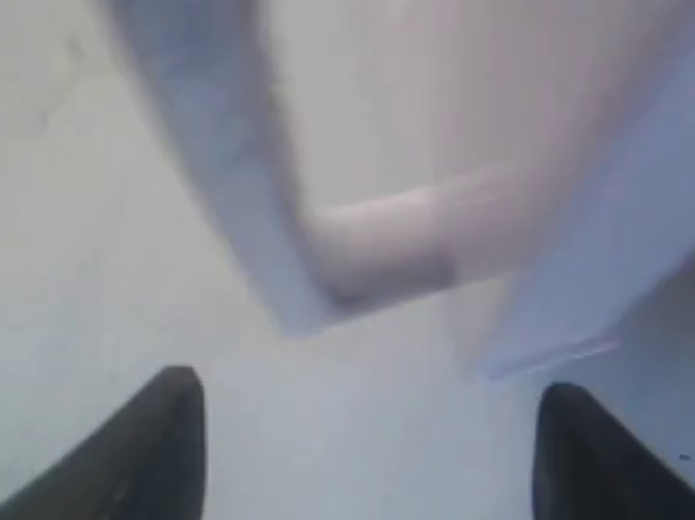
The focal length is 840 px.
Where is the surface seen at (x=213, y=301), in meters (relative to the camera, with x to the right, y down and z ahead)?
(-0.034, 0.010, 0.219)

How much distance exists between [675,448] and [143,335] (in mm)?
131

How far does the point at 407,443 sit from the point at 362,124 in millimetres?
86

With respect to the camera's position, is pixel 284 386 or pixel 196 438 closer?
pixel 196 438

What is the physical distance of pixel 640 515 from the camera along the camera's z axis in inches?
3.32

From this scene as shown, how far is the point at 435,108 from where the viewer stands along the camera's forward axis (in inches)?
9.07

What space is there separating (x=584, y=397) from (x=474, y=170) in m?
0.12

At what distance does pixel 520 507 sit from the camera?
0.20m

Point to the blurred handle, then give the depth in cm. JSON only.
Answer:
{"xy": [378, 244], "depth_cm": 22.0}

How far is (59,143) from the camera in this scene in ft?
0.78

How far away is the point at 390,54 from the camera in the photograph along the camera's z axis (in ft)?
0.78

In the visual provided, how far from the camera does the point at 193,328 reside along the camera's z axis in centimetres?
21.7

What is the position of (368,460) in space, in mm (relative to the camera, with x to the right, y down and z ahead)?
(5, 47, 203)

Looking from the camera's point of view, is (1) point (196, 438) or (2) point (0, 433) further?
(2) point (0, 433)

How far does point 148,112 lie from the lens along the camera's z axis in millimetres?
237

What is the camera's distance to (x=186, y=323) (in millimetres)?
218

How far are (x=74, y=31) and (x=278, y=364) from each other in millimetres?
117
